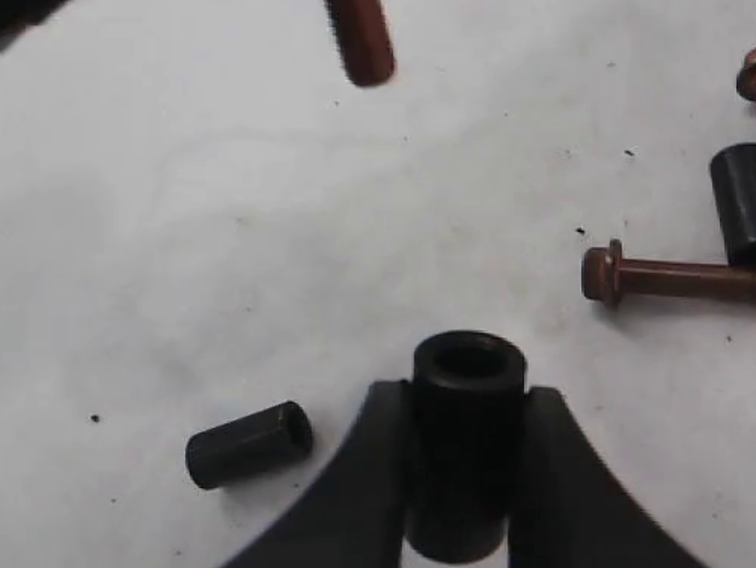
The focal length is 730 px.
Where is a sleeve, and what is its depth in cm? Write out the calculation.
Position in the image: (467, 448)
Edges: (465, 563), (470, 331)
Apparent size = sqrt((470 - 465)^2 + (563 - 331)^2) = 232 px
Real size: about 3.6 cm
Depth = focal length * real size / apparent size = 730 * 3.6 / 232 = 11.3 cm
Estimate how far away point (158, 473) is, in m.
0.254
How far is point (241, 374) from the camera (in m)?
0.263
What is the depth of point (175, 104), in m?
0.370
